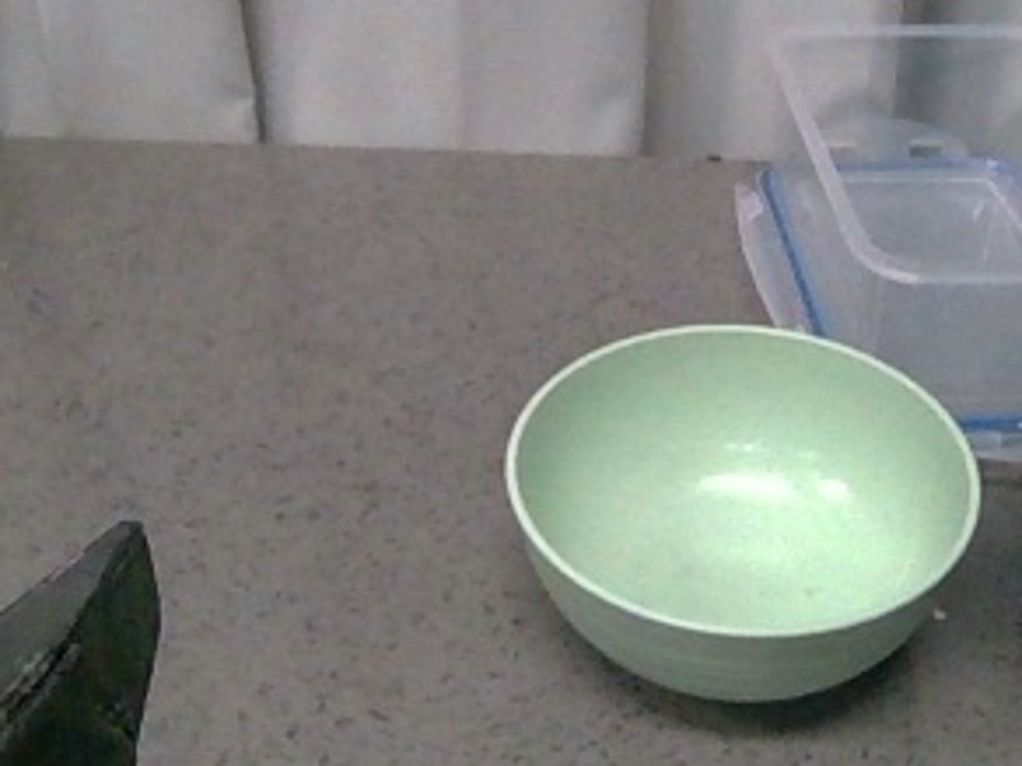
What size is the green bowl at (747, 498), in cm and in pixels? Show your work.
True span ≈ 12.9 cm
Edge pixels: (516, 512), (974, 512)
Span in the image = 974 - 516 = 458 px
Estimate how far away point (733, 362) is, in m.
0.455
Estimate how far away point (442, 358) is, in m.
0.543
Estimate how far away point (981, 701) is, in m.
0.398
